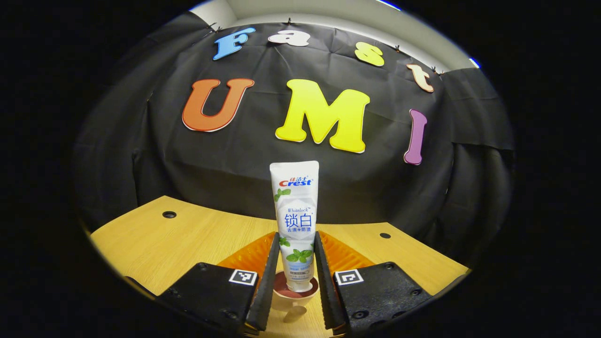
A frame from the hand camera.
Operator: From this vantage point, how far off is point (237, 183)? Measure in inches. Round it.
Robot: 19 inches
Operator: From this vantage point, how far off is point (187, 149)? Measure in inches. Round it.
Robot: 17 inches
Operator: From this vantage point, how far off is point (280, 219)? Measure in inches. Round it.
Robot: 5 inches
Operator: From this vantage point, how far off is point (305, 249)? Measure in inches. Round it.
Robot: 4 inches
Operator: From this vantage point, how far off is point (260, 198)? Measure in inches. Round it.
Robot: 20 inches
